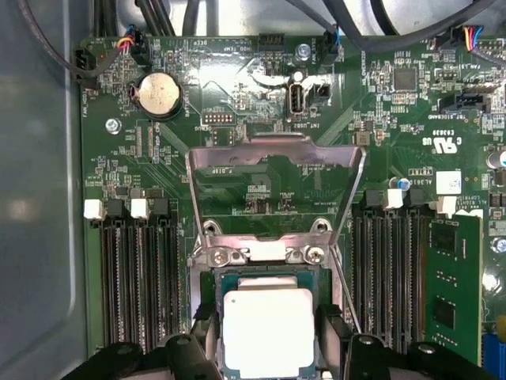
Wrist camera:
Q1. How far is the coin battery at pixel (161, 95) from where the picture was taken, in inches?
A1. 6 inches

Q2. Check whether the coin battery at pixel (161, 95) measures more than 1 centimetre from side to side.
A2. yep

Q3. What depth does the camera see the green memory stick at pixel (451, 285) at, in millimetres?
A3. 137 millimetres

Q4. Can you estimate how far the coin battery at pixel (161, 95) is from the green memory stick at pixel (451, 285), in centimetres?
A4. 16 centimetres

